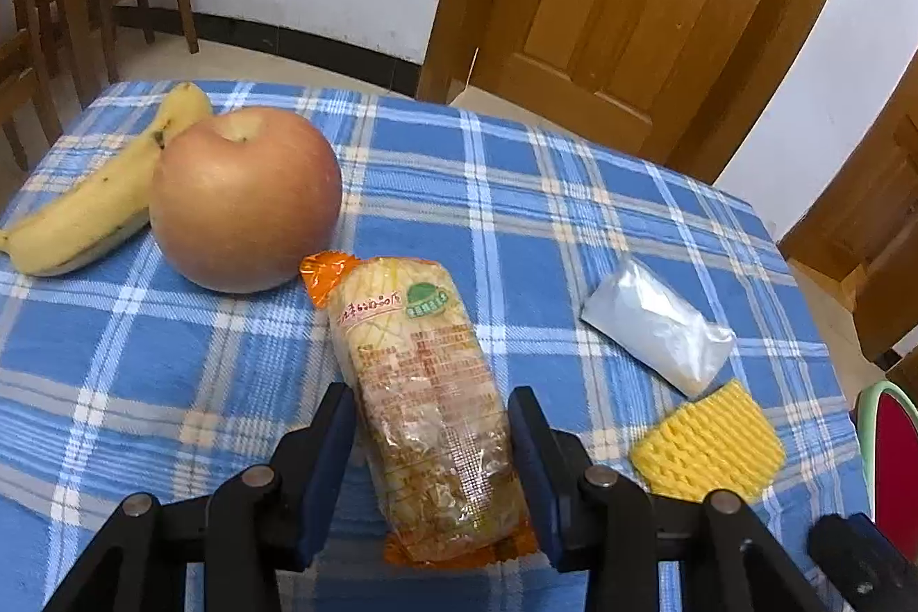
the apple near column 245, row 199 depth estimate (centimeters) = 11.7
the snack wrapper near column 428, row 410 ↔ the apple near column 245, row 199 distance (centimeters) = 8.0
the snack wrapper near column 428, row 410 measured width (centimeters) = 3.8
